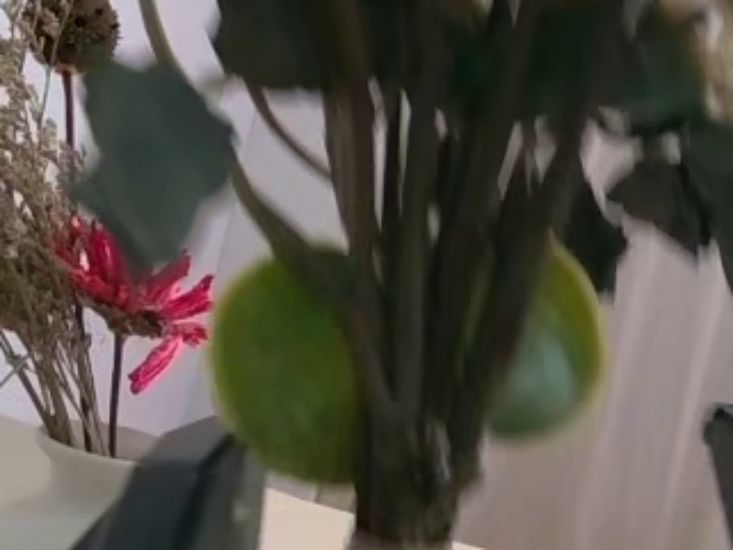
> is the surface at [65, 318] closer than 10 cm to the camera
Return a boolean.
False
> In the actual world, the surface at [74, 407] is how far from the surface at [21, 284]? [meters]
I get 0.040 m.
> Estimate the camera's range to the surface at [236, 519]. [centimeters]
8.6 cm.
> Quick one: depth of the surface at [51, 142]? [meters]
I'd estimate 0.247 m.
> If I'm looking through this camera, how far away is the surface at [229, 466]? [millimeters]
84 mm or so.
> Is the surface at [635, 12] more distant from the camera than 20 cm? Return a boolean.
False
